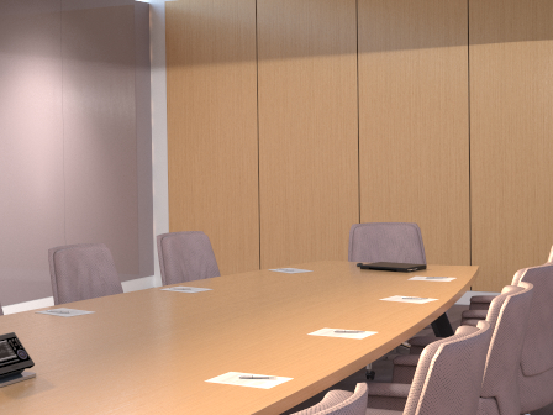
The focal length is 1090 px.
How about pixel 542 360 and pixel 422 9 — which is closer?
pixel 542 360

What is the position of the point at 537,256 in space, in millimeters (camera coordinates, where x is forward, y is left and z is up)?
(9926, -2323, -432)

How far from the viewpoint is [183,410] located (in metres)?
3.05

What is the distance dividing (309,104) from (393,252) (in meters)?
3.63

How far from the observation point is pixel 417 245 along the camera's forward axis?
24.5 ft

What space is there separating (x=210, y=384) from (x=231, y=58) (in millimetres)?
8049

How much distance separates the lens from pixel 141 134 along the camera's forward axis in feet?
37.6

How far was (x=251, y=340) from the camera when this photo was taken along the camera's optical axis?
4160 mm

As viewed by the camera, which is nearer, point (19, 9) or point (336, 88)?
point (19, 9)

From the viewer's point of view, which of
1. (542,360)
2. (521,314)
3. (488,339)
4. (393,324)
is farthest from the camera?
(542,360)

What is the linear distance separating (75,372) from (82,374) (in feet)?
0.16

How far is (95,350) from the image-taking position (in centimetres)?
398

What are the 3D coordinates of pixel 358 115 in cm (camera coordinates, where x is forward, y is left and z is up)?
(1060, -79, 89)

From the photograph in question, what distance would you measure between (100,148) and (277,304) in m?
6.05

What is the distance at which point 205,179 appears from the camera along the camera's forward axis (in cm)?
1137

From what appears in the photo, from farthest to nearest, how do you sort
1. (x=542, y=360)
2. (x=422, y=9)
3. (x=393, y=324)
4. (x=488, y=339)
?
(x=422, y=9) > (x=542, y=360) > (x=393, y=324) > (x=488, y=339)

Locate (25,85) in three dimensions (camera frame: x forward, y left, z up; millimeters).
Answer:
(9728, 2263, 1095)

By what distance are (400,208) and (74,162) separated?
124 inches

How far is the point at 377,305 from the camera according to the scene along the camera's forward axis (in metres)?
5.04

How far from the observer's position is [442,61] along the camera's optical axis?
10195 mm

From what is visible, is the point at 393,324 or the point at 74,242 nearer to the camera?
the point at 393,324

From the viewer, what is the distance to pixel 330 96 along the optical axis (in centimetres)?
1071

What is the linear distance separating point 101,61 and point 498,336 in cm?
762
